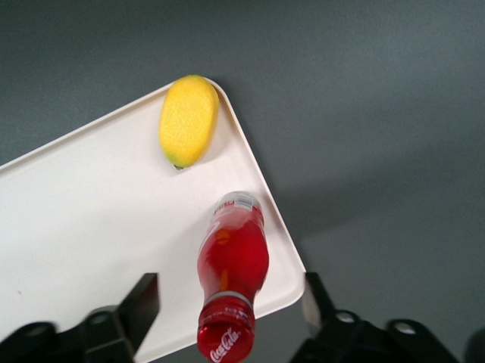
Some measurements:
shift to point the jaws at the bottle at (233, 261) = 0.2 cm right / 0.7 cm up
sideways move to the tray at (98, 212) = 14.6 cm left
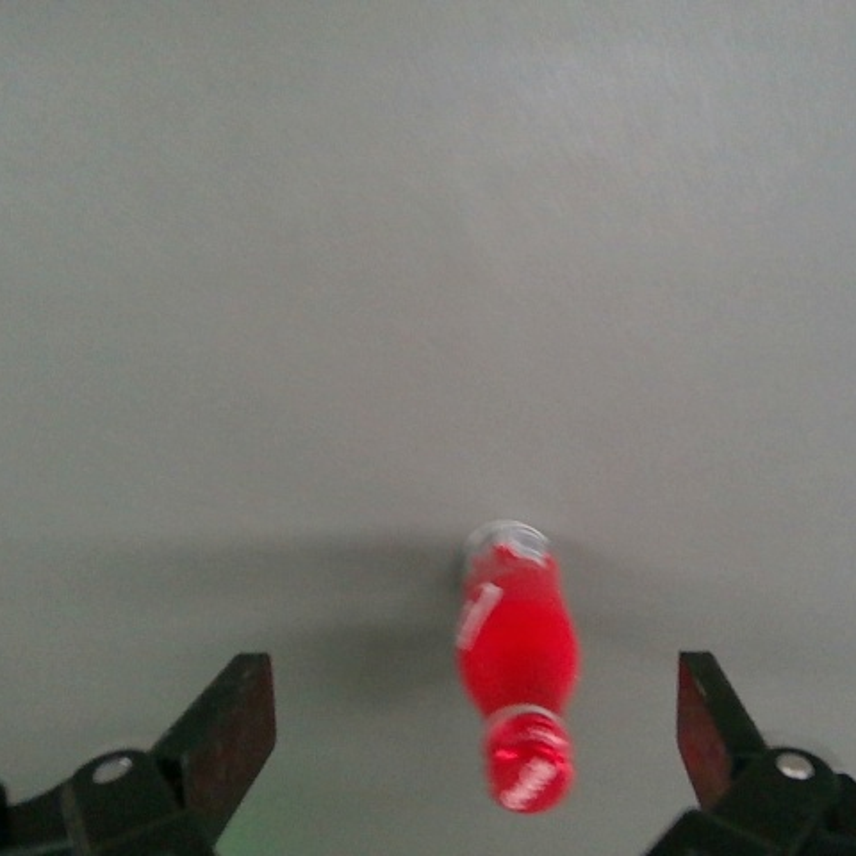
sideways move to the bottle at (516, 646) = 1.1 cm right
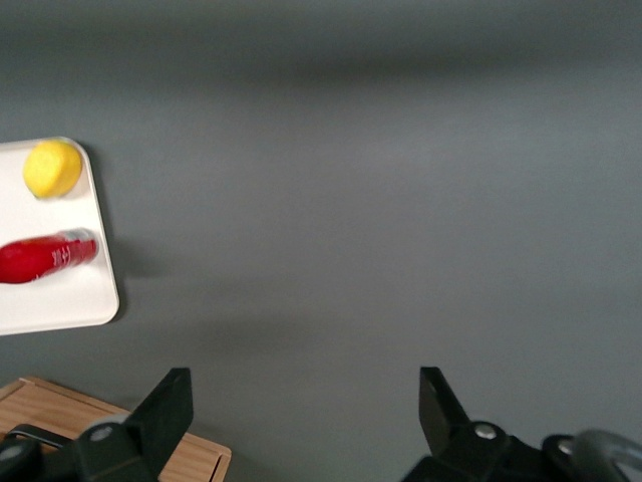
sideways move to the bottle at (27, 260) = 33.0 cm left
